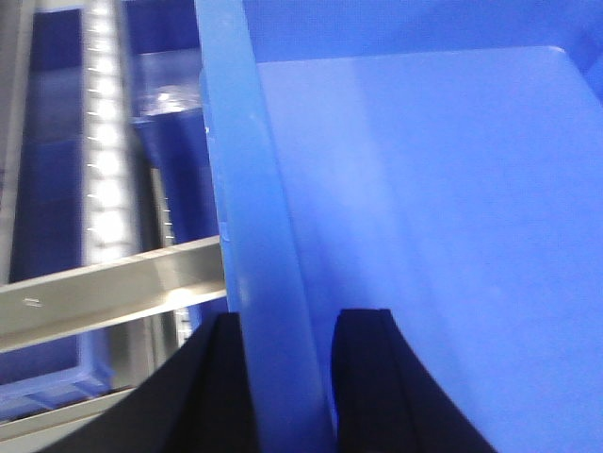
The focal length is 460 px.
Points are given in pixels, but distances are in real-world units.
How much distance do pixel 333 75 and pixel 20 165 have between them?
0.295 meters

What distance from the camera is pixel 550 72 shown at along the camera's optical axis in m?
0.384

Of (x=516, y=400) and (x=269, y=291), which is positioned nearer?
(x=269, y=291)

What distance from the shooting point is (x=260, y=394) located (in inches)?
4.23

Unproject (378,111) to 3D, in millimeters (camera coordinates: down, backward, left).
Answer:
(-67, -337, -64)

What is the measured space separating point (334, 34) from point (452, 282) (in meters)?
0.188

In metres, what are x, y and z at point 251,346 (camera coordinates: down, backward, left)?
(0.034, -0.111, 0.009)

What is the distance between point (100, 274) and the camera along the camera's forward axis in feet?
1.170

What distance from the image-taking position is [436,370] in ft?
0.979

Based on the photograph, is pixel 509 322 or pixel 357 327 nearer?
pixel 357 327

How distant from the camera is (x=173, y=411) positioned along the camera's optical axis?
73mm

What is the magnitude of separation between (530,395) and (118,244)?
319 millimetres

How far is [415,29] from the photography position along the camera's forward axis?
1.171 feet

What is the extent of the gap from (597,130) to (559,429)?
0.713ft

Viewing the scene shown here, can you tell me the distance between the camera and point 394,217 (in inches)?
11.28

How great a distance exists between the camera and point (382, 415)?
75 mm

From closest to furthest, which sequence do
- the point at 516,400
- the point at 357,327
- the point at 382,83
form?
the point at 357,327 < the point at 516,400 < the point at 382,83
